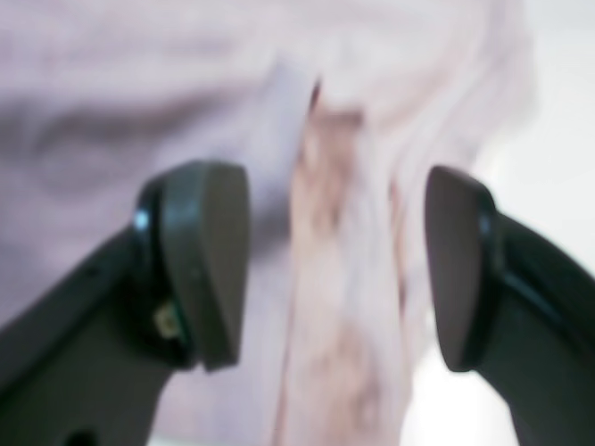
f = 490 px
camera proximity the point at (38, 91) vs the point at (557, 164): the point at (38, 91)
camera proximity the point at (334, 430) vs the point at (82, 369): the point at (82, 369)
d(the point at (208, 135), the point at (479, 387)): 148 mm
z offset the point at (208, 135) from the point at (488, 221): 101 mm
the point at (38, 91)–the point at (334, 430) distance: 159 mm
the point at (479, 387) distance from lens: 196 mm
